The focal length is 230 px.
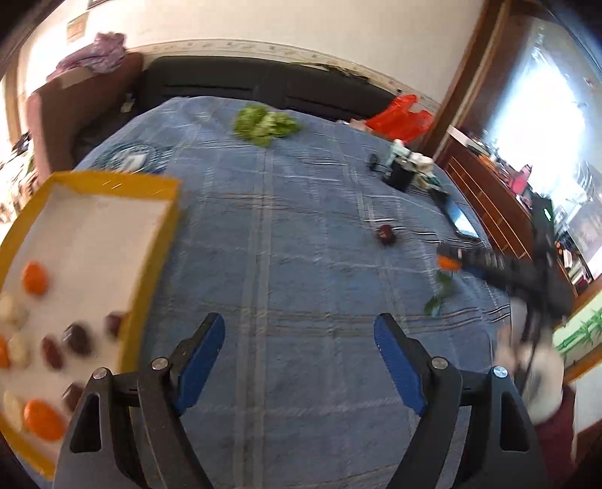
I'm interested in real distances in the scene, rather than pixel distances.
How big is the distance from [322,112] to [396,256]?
51.29 inches

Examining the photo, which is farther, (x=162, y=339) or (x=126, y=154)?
(x=126, y=154)

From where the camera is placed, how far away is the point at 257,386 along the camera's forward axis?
15.6 cm

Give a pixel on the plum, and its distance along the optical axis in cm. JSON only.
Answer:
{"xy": [386, 234], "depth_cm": 29.6}

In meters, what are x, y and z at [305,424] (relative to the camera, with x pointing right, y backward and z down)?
(0.004, -0.143, 0.132)

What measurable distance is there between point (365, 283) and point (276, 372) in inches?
5.45

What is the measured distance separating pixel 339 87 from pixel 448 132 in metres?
0.746

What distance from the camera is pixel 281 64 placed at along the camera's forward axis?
3.503ft

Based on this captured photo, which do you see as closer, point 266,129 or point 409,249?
point 409,249

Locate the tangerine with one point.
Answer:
[448, 263]

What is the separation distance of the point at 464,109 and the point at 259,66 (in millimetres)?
1325

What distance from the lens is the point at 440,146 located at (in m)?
1.296

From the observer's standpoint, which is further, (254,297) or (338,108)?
(338,108)

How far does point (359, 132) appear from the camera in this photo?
0.576 metres

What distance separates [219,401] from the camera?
13.9cm

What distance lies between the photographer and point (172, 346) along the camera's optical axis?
155mm

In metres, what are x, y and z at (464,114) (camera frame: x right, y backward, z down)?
(1.030, -0.976, -0.871)

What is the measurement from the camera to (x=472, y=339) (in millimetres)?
226

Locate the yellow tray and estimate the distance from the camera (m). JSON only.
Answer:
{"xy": [160, 240], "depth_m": 0.182}

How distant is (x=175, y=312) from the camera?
175mm
